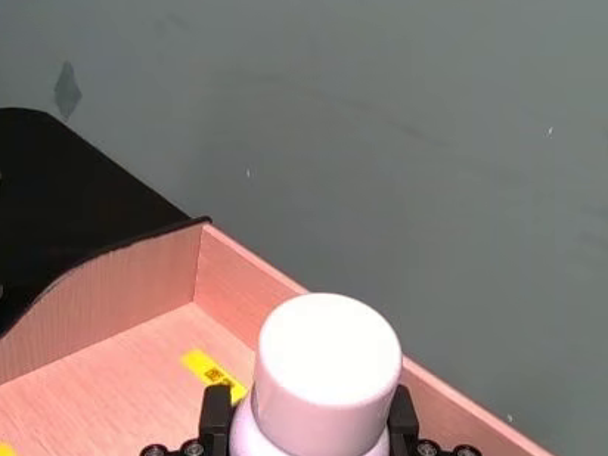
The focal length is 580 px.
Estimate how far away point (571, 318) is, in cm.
35.9
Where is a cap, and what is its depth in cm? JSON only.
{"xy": [328, 368], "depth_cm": 13.1}
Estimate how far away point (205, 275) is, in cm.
33.1
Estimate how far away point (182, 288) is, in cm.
33.4
